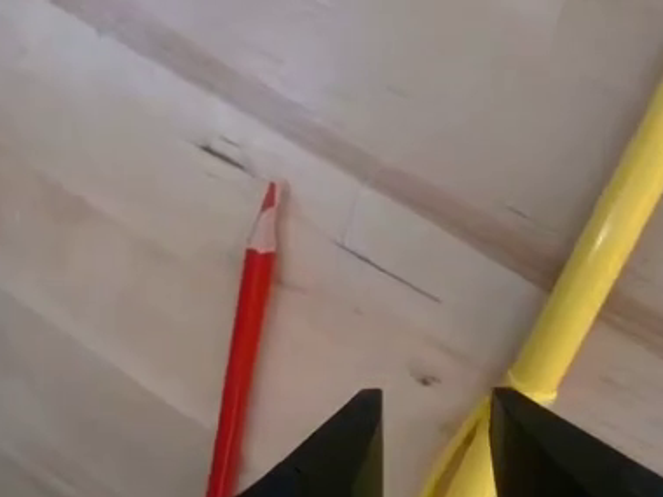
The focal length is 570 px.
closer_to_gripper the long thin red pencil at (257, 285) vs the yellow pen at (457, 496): The yellow pen
